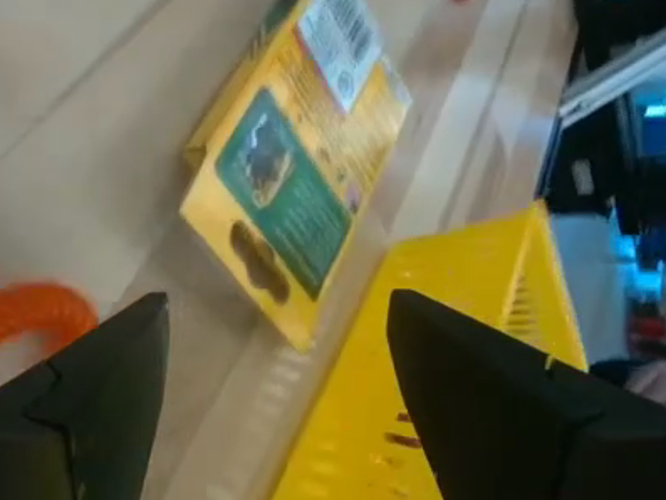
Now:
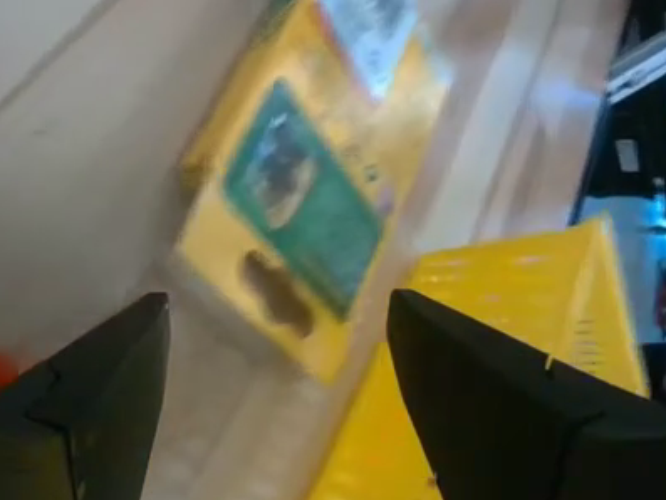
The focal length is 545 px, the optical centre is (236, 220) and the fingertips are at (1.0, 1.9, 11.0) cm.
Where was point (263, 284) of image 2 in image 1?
[246, 253]
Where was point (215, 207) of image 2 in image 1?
[210, 183]
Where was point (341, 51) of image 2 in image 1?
[316, 70]
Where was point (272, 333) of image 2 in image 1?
[253, 295]
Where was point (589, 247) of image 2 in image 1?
[526, 229]
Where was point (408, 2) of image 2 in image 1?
[372, 35]
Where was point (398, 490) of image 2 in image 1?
[369, 451]
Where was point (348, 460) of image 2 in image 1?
[326, 427]
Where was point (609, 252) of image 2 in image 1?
[545, 233]
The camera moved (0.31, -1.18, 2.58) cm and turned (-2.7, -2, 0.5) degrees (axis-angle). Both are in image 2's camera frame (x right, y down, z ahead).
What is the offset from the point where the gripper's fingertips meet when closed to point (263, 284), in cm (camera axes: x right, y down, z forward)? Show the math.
In image 1: (246, 253)
Lens distortion: small
With the camera's turn undone = (246, 253) rotated by (2.7, 2, -0.5) degrees = (265, 227)
Parallax in y = 227 - 284 = -57 px
Pixels from centre = 227 - 220 = 7 px
Depth = (focal length * move down - pixels from centre * move ahead) / parallax = (545 * (-1.18) - 7 * 2.58) / (-57) = (-643.1 - 18.06) / (-57) = -661.16 / (-57) = 11.6 cm
Right of the camera = (x - centre x) * depth / focal length = (263 - 236) * 11.6 / 545 = 0.6 cm
Down from the camera = (y - centre y) * depth / focal length = (284 - 220) * 11.6 / 545 = 1.4 cm
From the fingertips = (right, down, depth) - fingertips = (0.6, 1.4, 11.6) - (1.0, 1.9, 11.0) = (-0.4, -0.5, 0.6) cm
If I closed now, would that point be between the fingertips? maybe
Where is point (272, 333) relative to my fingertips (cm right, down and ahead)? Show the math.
In image 1: (253, 295)
Lens distortion: small
With the camera's turn undone = (253, 295) rotated by (2.7, 2, -0.5) degrees = (272, 269)
Parallax in y = 269 - 333 = -64 px
Pixels from centre = 269 - 220 = 49 px
Depth = (focal length * move down - pixels from centre * move ahead) / parallax = (545 * (-1.18) - 49 * 2.58) / (-64) = (-643.1 - 126.42) / (-64) = -769.52 / (-64) = 12.0 cm
Right of the camera = (x - centre x) * depth / focal length = (272 - 236) * 12.0 / 545 = 0.8 cm
Down from the camera = (y - centre y) * depth / focal length = (333 - 220) * 12.0 / 545 = 2.5 cm
From the fingertips = (right, down, depth) - fingertips = (0.8, 2.5, 12.0) - (1.0, 1.9, 11.0) = (-0.2, 0.6, 1.0) cm
If I closed now, would that point be between the fingertips? maybe
